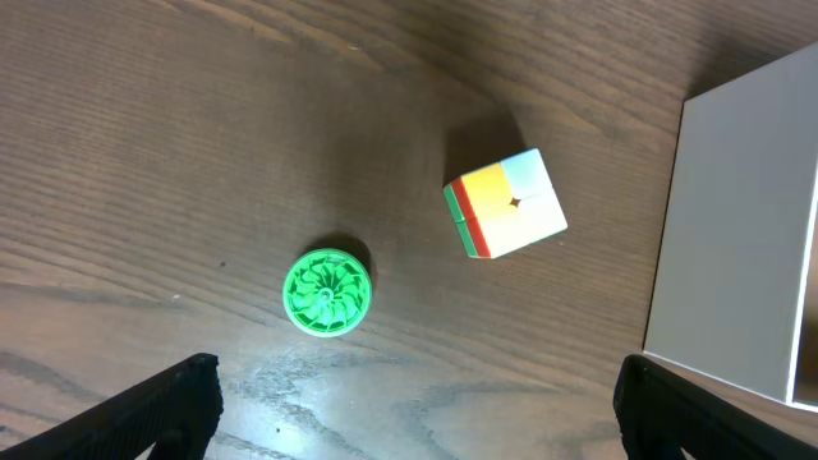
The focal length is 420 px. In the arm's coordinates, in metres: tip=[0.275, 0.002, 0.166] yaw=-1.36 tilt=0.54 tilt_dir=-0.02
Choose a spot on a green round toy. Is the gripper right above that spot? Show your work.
Green round toy: pixel (327, 285)
Where the gripper would land: (371, 301)
Gap right in the picture ~ -0.027 m
Gap up in the picture ~ 0.011 m
Picture right, in the arm's axes = (cos(yaw), sin(yaw)) = (cos(-1.36), sin(-1.36)) = (0.209, -0.978)
Picture up, in the arm's axes = (-sin(yaw), cos(yaw)) = (0.978, 0.209)
Move = gap right * picture right + gap up * picture up = -0.027 * (0.209, -0.978) + 0.011 * (0.978, 0.209) = (0.005, 0.029) m
Target = tip + move = (0.275, 0.002) + (0.005, 0.029) = (0.280, 0.031) m
Length of the move = sqrt(0.005**2 + 0.029**2) = 0.029 m
Lined up (within 0.02 m)? 0.029 >= 0.02, so no
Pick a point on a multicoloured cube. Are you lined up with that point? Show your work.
Multicoloured cube: pixel (501, 198)
Where the gripper would land: (371, 301)
Gap right in the picture ~ 0.068 m
Gap up in the picture ~ 0.061 m
Picture right, in the arm's axes = (cos(yaw), sin(yaw)) = (cos(-1.36), sin(-1.36)) = (0.209, -0.978)
Picture up, in the arm's axes = (-sin(yaw), cos(yaw)) = (0.978, 0.209)
Move = gap right * picture right + gap up * picture up = 0.068 * (0.209, -0.978) + 0.061 * (0.978, 0.209) = (0.074, -0.054) m
Target = tip + move = (0.275, 0.002) + (0.074, -0.054) = (0.349, -0.052) m
Length of the move = sqrt(0.074**2 + (-0.054)**2) = 0.092 m
Lined up (within 0.02 m)? 0.092 >= 0.02, so no
